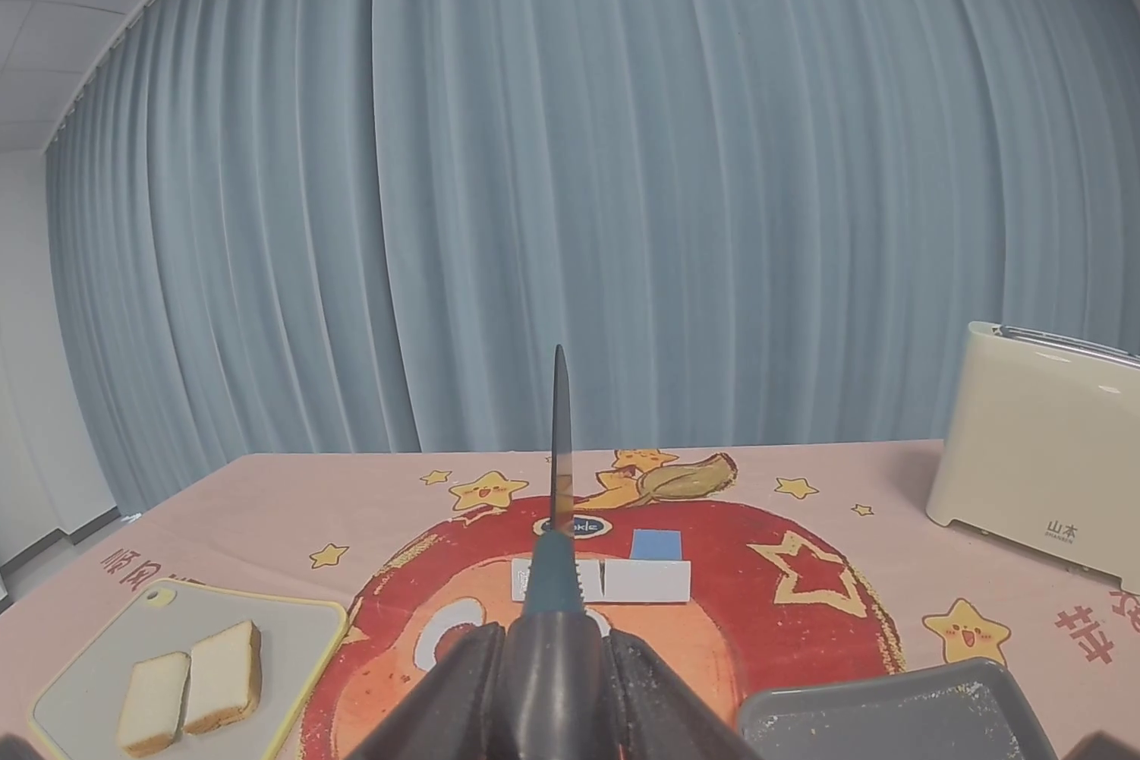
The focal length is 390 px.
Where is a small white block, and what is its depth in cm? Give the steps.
Position in the image: (641, 583)
Edge pixels: (603, 580), (690, 582)
Span in pixels = √((690 − 603)² + (582 − 580)²) = 87 px
Actual span ≈ 5.4 cm
Depth = focal length × actual span / span in pixels = 390 × 5.4 / 87 = 24.2 cm
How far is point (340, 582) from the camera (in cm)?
28.0
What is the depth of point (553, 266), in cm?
86.5
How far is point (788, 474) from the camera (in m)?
0.365
